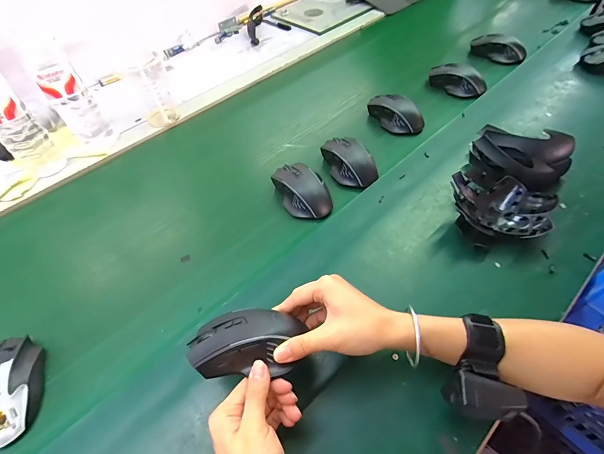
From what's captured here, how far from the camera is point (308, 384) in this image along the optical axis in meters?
0.36

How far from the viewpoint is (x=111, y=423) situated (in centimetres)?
35.3

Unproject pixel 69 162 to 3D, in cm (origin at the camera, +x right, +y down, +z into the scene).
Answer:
(-43.2, -11.9, 61.5)

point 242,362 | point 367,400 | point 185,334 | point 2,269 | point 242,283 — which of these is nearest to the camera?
point 242,362

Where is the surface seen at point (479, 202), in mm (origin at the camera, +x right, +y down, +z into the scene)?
(248, -34, 462)

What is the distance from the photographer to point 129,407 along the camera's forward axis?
14.17 inches

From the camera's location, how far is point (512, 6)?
1122mm

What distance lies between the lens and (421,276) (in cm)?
43.3

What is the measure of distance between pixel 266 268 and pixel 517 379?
30.9 cm

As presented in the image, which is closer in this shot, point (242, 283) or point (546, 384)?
point (546, 384)

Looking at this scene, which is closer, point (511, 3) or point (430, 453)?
point (430, 453)

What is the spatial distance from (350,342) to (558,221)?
1.182 ft

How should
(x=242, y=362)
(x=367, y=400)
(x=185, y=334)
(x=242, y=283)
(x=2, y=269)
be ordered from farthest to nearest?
(x=2, y=269) → (x=242, y=283) → (x=185, y=334) → (x=367, y=400) → (x=242, y=362)

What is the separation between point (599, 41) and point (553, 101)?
0.26 meters

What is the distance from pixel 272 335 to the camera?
306mm

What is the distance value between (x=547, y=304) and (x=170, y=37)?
3.164ft

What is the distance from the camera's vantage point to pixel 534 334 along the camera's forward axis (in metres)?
0.32

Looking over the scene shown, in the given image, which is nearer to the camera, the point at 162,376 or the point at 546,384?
the point at 546,384

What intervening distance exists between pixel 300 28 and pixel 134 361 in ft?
2.90

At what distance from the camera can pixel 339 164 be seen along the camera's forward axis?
1.775 feet

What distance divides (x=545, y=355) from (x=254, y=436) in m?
0.28

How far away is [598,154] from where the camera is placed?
53.8 cm

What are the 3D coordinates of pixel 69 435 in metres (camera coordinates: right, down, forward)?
(-0.247, 0.221, 0.352)
